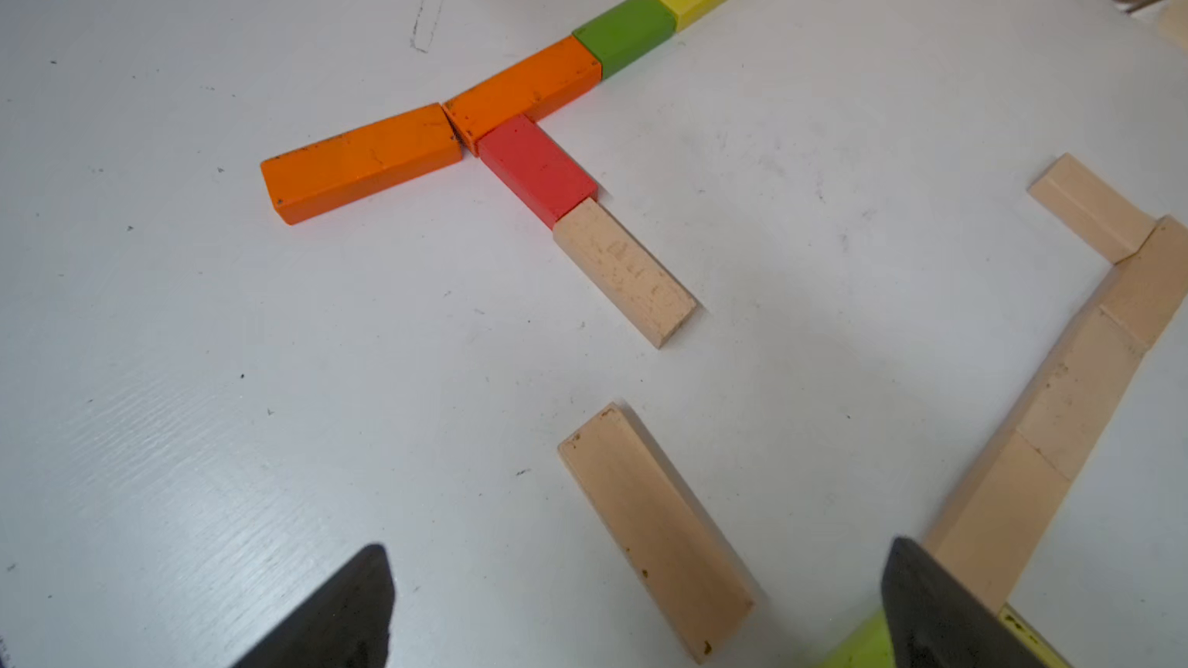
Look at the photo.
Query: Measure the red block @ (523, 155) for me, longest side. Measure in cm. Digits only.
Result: 6.0
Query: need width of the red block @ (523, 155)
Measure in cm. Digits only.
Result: 3.4
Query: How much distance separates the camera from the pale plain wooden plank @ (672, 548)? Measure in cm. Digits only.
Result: 20.2
